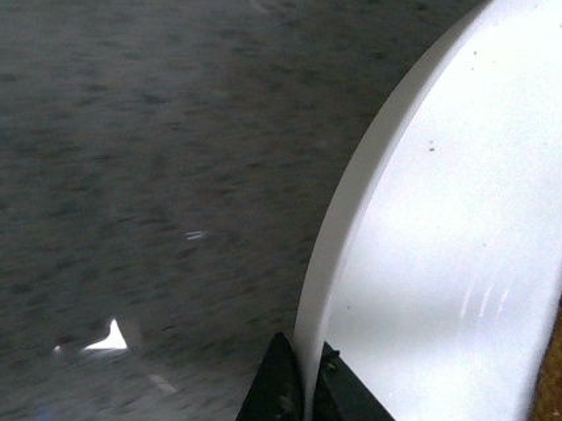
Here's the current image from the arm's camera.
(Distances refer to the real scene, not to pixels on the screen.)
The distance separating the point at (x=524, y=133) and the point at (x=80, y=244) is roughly 0.113 m.
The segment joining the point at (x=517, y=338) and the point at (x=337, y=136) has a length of 0.078 m.
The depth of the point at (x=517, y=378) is 0.151 m.
